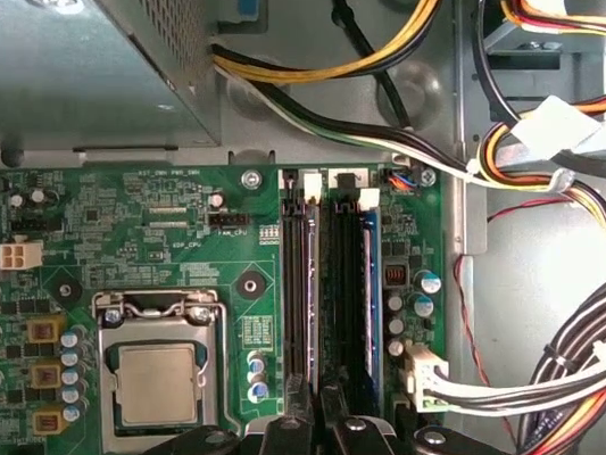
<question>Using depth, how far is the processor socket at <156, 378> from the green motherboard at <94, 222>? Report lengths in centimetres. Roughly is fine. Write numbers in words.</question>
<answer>seven centimetres</answer>
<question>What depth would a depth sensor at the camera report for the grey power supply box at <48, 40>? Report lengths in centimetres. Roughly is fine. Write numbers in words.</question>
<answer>seven centimetres</answer>
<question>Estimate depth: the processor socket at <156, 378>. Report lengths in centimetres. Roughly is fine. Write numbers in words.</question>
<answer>eighteen centimetres</answer>
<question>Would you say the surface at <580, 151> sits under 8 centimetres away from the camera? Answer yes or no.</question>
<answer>no</answer>
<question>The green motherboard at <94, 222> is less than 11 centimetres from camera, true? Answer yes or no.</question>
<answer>no</answer>
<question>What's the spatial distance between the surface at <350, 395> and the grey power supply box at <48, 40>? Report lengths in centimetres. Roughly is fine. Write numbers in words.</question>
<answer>sixteen centimetres</answer>
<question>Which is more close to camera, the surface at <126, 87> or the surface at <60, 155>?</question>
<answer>the surface at <126, 87></answer>
